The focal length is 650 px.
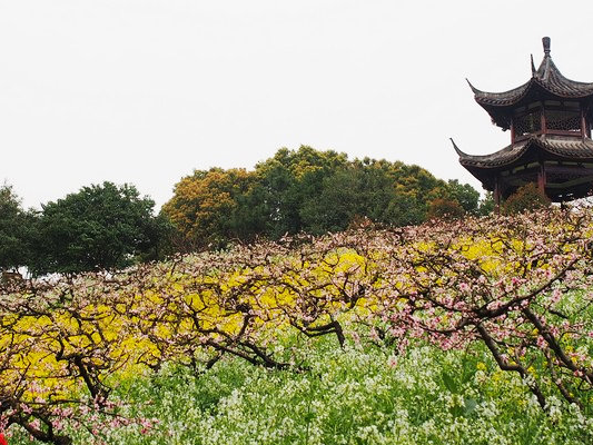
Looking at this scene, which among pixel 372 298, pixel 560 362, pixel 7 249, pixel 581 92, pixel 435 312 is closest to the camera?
pixel 560 362

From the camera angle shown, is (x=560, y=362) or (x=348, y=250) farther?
(x=348, y=250)

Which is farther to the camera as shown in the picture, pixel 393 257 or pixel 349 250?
pixel 349 250

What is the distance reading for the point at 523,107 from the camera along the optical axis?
123ft

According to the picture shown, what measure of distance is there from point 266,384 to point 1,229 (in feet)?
146

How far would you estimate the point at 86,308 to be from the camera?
48.6 ft

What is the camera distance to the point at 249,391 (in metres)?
9.71

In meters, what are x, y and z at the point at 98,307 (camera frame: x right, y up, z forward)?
(-5.42, -2.34, 17.56)

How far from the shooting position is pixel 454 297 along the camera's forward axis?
28.0ft

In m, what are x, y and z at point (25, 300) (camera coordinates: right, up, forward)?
(-8.04, -2.33, 18.94)

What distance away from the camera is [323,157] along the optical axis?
6901 cm

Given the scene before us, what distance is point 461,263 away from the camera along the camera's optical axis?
9471 mm

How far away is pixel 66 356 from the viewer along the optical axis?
9.61 meters

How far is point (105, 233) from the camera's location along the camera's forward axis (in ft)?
140

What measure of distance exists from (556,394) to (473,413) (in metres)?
1.04

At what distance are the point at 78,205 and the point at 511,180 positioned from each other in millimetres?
28036

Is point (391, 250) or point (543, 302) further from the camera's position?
point (391, 250)

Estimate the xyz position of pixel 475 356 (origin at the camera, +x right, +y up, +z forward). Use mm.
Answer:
(2600, -1956, 9469)

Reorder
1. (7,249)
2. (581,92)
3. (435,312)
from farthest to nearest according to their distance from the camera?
(7,249) → (581,92) → (435,312)

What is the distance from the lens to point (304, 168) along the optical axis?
215ft

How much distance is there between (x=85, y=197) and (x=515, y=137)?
28.3 meters

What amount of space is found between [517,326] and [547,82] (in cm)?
2959

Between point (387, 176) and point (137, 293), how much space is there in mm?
42863
